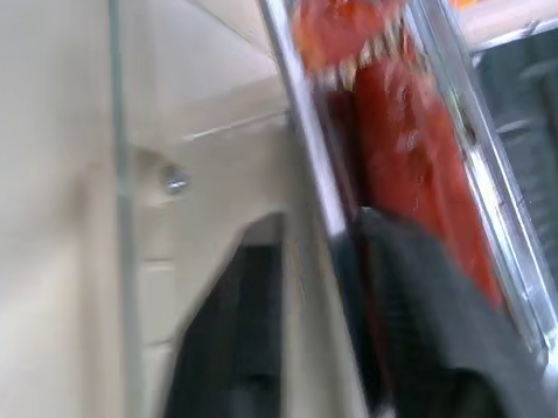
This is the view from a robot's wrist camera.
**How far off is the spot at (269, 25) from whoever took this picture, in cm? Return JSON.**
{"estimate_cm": 10.4}

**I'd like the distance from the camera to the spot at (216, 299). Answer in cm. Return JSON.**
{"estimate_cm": 7.7}

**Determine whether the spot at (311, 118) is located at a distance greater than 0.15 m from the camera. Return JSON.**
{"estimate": false}

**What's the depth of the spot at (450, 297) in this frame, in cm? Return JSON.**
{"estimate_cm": 6.5}

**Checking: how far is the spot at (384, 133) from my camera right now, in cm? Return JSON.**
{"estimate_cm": 10.4}

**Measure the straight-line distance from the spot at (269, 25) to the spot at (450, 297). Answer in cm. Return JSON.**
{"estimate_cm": 7.2}

